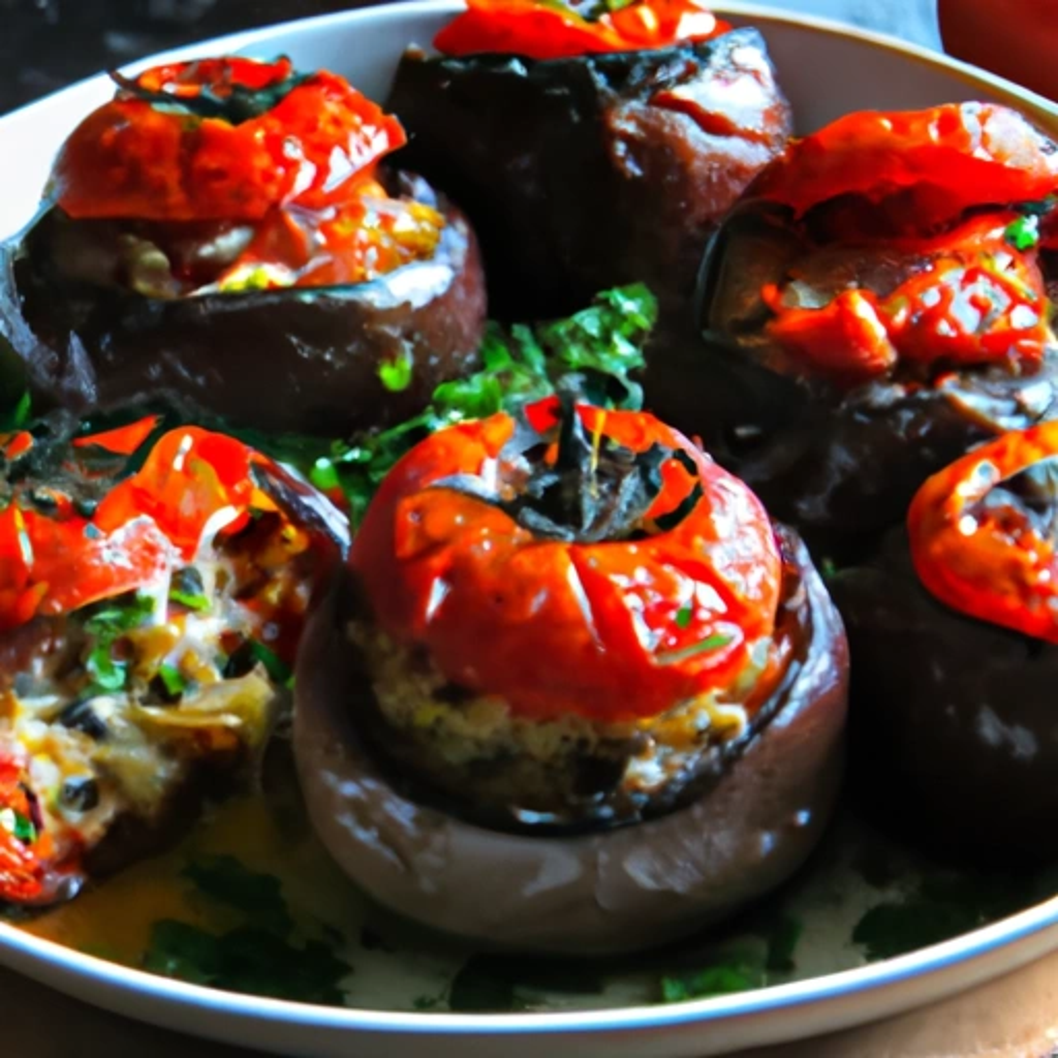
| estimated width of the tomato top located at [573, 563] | 6 centimeters. |
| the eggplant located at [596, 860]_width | 8 centimeters. |
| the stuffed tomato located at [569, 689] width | 9 centimeters. |
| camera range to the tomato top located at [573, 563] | 31 centimeters. |
